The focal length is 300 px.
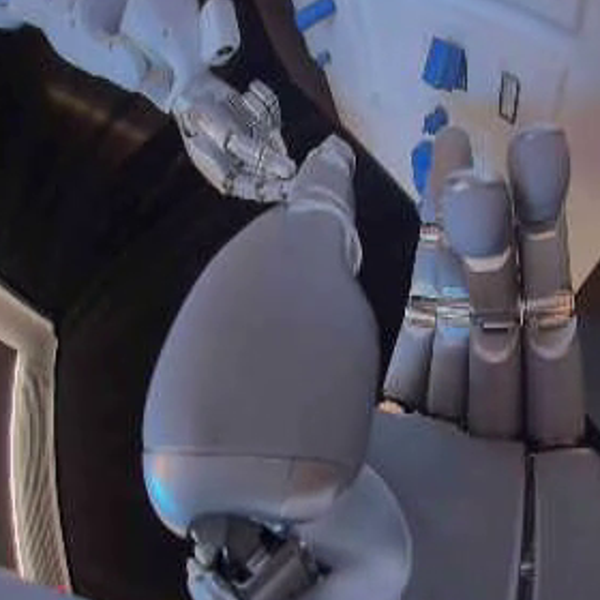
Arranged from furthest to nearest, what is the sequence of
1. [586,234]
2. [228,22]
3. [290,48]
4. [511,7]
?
1. [290,48]
2. [228,22]
3. [586,234]
4. [511,7]

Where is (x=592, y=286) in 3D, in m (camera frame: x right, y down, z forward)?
(0.178, 0.000, 0.120)

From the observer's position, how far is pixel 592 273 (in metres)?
0.115

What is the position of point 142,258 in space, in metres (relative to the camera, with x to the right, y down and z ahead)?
(-0.499, -0.088, 0.867)

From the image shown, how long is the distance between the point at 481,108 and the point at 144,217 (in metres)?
0.966

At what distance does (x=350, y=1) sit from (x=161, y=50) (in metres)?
0.171

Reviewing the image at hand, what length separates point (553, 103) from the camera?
3.35 inches

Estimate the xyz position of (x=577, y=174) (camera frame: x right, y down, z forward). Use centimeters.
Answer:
(13.6, -4.7, 9.4)

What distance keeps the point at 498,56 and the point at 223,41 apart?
0.225 meters

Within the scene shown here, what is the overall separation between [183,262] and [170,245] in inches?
2.83

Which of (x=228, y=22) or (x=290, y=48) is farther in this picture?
(x=290, y=48)

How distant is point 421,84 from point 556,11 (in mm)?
130

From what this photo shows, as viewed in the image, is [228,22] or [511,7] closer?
[511,7]

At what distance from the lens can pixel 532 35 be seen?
0.248ft

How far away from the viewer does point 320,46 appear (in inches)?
11.10

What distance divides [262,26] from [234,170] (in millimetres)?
457

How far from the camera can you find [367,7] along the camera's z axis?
178 mm

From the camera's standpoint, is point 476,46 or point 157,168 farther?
point 157,168

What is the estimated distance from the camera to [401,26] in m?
0.156

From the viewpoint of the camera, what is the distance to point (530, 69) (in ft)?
0.285

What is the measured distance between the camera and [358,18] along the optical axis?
0.194 metres

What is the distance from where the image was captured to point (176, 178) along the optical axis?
2.820 ft

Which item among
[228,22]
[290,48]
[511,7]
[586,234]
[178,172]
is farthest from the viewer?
[178,172]
